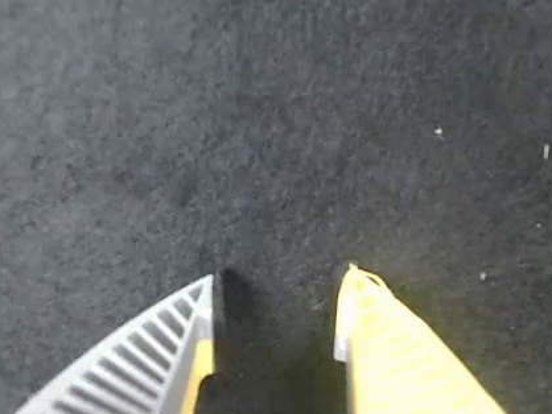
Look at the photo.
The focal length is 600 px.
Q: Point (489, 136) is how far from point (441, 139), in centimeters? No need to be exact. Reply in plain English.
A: The distance of point (441, 139) from point (489, 136) is about 1 cm.
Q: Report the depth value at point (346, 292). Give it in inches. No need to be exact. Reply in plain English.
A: The distance from the camera to point (346, 292) is 5 in.
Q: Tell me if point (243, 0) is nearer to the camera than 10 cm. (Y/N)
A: N
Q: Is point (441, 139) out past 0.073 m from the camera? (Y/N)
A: Y
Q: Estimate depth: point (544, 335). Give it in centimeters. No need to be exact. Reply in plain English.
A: Measured from the camera, point (544, 335) is 16 cm away.
